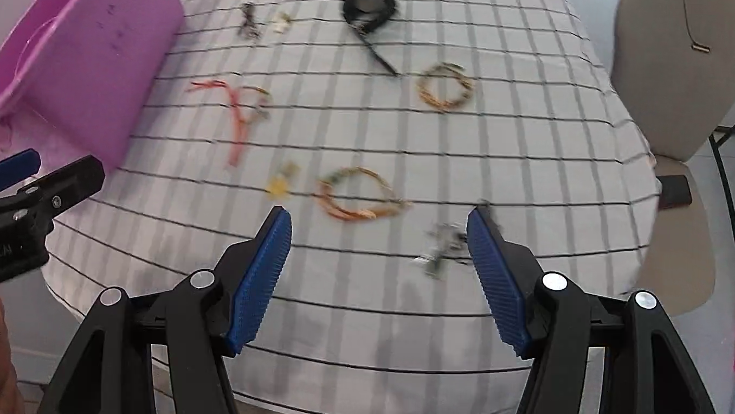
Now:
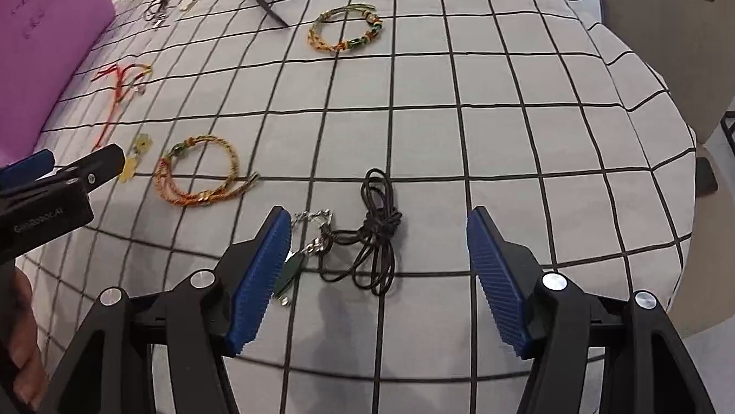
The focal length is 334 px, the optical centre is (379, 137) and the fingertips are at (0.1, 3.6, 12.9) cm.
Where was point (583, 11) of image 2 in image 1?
[602, 78]
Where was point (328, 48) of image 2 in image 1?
[436, 103]
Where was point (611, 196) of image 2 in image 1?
[603, 220]
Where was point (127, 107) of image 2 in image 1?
[253, 129]
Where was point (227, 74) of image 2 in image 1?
[355, 113]
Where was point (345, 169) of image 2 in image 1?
[463, 197]
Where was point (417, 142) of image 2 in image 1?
[504, 181]
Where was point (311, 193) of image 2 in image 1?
[444, 212]
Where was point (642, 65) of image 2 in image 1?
[635, 131]
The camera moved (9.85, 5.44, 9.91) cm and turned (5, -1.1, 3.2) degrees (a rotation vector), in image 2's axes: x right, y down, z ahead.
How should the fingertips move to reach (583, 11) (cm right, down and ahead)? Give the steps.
Match in image 1: (602, 78)
Lens distortion: too large to triangulate
Depth ≈ 23.9 cm
Right of the camera ≈ 18.0 cm
Down from the camera ≈ -11.1 cm
Offset = (right, down, depth) - fingertips = (18.0, -11.1, 23.9) - (0.1, 3.6, 12.9) = (17.9, -14.7, 11.0) cm
Is that point where the fingertips would close? no
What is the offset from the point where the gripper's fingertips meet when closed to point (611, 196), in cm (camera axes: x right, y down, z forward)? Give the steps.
Match in image 1: (603, 220)
Lens distortion: too large to triangulate
Depth ≈ 14.0 cm
Right of the camera ≈ 12.0 cm
Down from the camera ≈ 3.1 cm
Offset = (right, down, depth) - fingertips = (12.0, 3.1, 14.0) - (0.1, 3.6, 12.9) = (11.9, -0.5, 1.1) cm
Is that point where the fingertips would close? no
